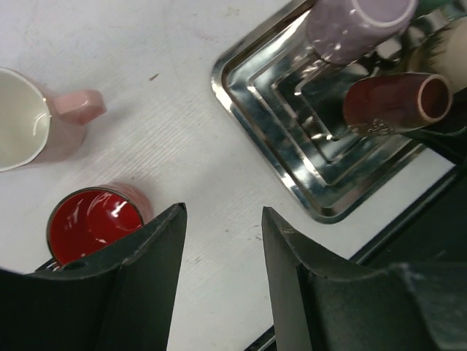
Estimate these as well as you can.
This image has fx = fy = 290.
Question: Should the gripper move right or left so that it ends up closer to the dark red-brown mug at <383, 105>?
Answer: right

Question: which way from the gripper is the rounded beige mug at <36, 129> in the image, left or right?
Answer: left

Question: Direction in the image for moving the rounded beige mug at <36, 129> to the red cup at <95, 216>? Answer up or down.
Answer: down

